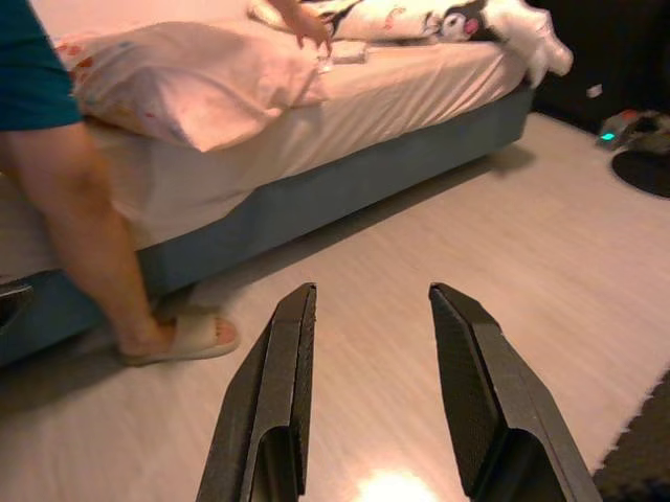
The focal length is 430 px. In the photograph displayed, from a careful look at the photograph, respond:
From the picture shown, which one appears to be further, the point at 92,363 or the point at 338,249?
the point at 338,249

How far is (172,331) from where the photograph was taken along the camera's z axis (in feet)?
2.940

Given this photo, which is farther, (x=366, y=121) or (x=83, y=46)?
(x=366, y=121)

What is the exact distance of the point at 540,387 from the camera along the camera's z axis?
75mm

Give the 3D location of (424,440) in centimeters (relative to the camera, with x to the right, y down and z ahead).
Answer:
(16.5, 36.4, 78.8)

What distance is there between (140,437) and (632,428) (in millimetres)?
926

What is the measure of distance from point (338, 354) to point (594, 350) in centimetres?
57.2

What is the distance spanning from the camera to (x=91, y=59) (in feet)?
2.416

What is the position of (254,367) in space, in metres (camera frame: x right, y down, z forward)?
(-0.015, 0.023, 0.080)

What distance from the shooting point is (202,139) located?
0.642m

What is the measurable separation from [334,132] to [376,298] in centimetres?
40.8

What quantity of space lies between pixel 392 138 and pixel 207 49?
0.497 metres

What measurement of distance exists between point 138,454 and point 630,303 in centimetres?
114.9

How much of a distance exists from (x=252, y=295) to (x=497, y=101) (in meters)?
0.904

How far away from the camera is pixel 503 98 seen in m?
1.268

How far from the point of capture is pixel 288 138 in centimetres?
88.0

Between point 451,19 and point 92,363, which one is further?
point 451,19

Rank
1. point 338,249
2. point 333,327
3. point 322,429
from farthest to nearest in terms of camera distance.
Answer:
point 338,249 > point 333,327 > point 322,429

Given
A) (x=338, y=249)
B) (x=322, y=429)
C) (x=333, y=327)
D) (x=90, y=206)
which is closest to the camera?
(x=90, y=206)

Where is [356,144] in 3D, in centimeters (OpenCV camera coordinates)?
(4.9, -23.6, 100.2)

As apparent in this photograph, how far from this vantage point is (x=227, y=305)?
1.013m

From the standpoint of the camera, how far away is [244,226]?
928 mm

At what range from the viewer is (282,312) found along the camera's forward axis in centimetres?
9.5
